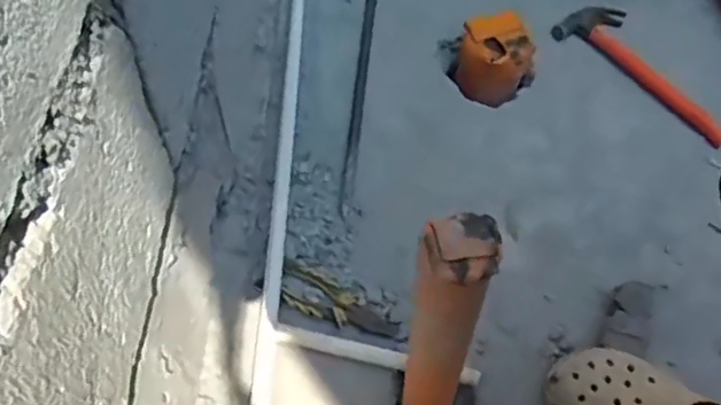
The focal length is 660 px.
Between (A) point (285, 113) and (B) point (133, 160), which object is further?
(A) point (285, 113)

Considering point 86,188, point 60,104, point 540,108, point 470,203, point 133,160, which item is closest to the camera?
point 60,104

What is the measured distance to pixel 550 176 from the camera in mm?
954

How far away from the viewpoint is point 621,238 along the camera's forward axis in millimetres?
898

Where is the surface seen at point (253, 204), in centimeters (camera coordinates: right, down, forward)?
(-13.5, 0.3, 83.7)

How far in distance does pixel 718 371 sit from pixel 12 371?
2.553 feet

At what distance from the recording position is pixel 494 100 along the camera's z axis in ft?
3.357

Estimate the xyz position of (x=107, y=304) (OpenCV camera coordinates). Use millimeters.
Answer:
(-164, 66, 433)

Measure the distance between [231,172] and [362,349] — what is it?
269 mm

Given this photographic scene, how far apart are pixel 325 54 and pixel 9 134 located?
78.4 centimetres

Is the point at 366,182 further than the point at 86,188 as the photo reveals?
Yes

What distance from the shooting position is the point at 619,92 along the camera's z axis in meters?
1.024

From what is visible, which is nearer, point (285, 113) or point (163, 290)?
point (163, 290)

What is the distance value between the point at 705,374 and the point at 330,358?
1.496ft

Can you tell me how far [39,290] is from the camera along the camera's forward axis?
1.105 feet

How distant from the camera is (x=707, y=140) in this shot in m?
0.973

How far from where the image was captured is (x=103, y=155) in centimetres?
41.5

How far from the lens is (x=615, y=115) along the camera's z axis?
100.5 centimetres

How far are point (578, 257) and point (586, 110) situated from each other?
25.7 cm

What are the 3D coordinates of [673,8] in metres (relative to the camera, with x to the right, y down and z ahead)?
(0.540, -0.335, 1.137)

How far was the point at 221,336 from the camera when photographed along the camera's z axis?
2.397 ft

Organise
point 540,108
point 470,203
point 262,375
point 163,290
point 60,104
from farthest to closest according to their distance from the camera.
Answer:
1. point 540,108
2. point 470,203
3. point 262,375
4. point 163,290
5. point 60,104

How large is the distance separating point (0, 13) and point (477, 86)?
808mm
